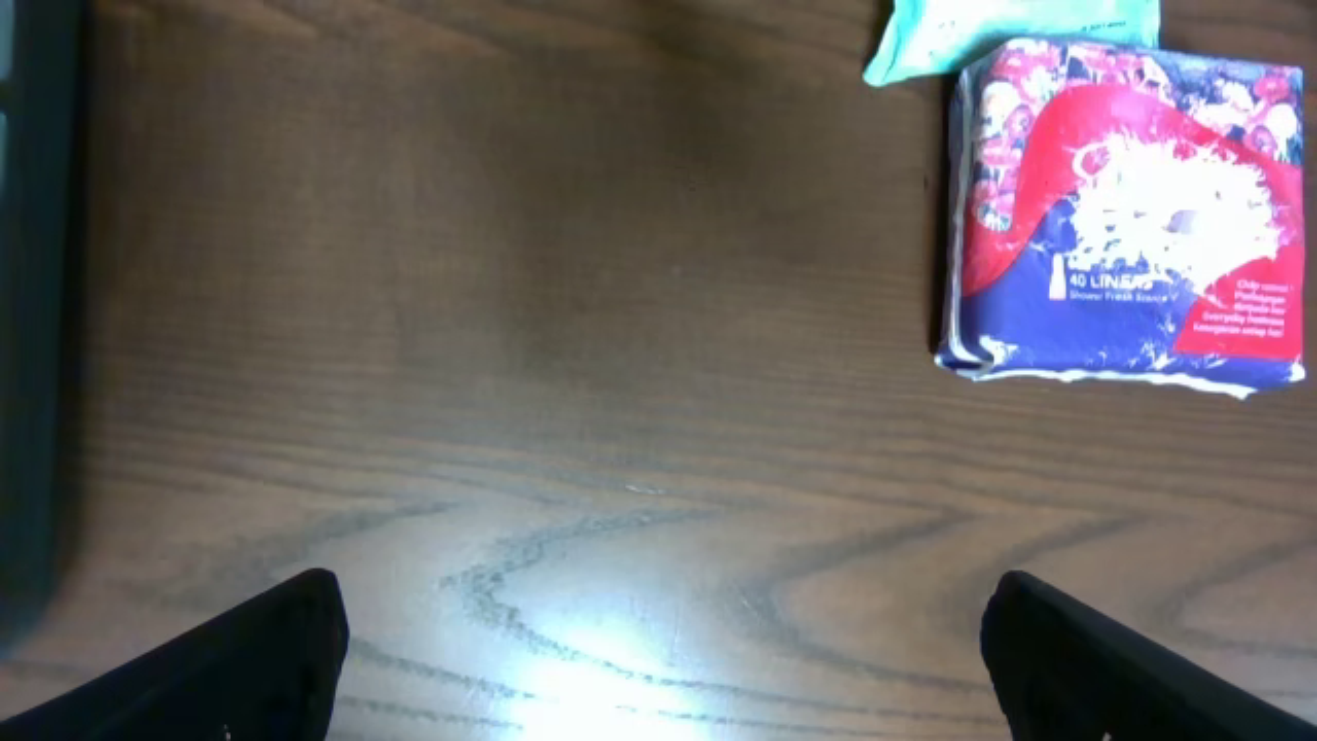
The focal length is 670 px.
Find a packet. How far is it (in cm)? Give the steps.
Pixel: (1126, 256)
Edge pixels: (1119, 379), (1139, 50)
Size in the image = sqrt((1139 - 1119)^2 + (379 - 50)^2) = 330 px
Real size ≈ 11.9 cm
Distance from the camera = focal length * real size / size in the image = 670 * 11.9 / 330 = 24.2 cm
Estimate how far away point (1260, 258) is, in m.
0.241
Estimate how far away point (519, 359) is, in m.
0.270
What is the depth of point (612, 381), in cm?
27.4
